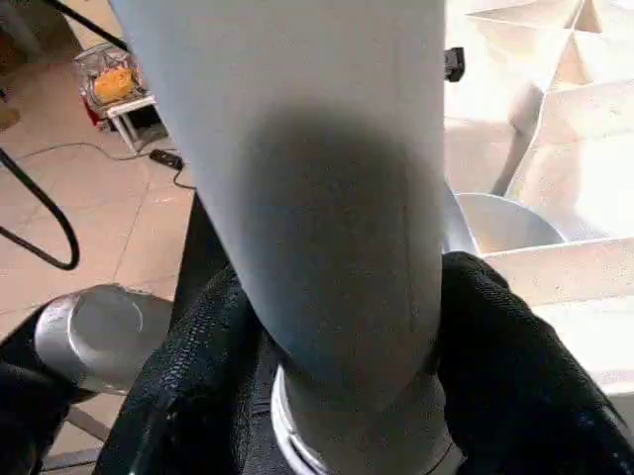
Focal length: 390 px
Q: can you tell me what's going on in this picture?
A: black gripper fingers are around a pale grey cylinder, with a white structure with dividers on the right and a tiled floor with cables and a small white stand on the left.
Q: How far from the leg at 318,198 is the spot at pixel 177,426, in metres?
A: 0.042 m
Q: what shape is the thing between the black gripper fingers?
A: a cylinder
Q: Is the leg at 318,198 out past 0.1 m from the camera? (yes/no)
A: no
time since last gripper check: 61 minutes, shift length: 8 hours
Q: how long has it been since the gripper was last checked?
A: 61 minutes
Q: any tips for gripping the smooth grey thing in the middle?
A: hold it firmly from both sides so it doesn't slip
